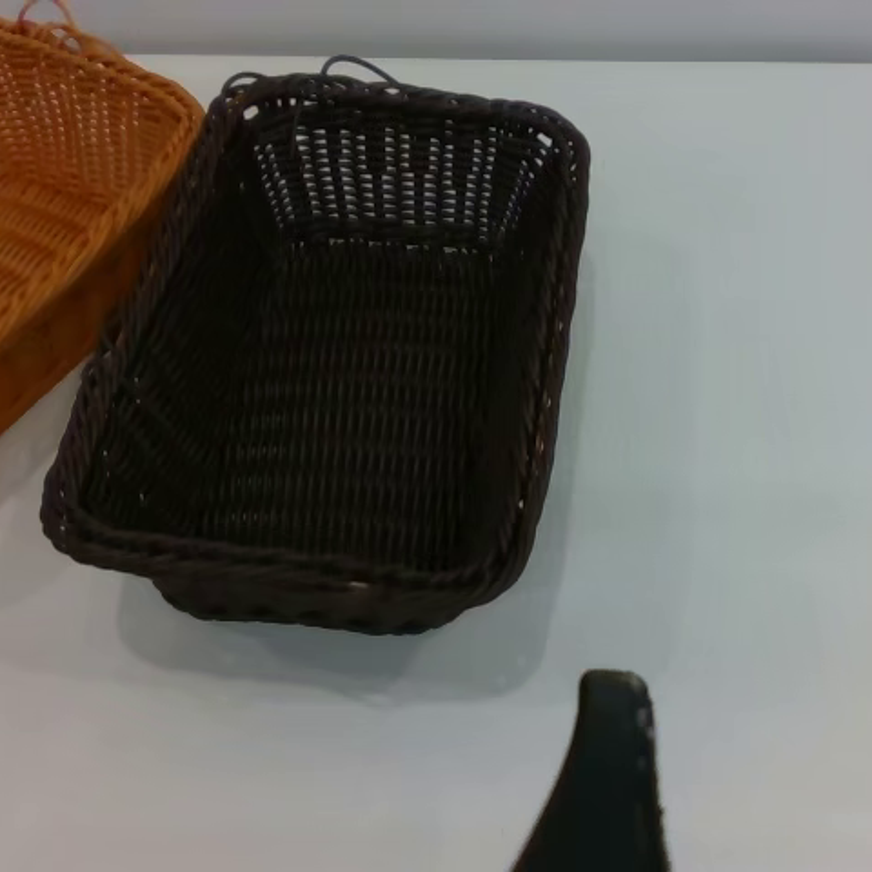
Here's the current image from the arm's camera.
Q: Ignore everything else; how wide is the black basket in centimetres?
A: 20.5 centimetres.
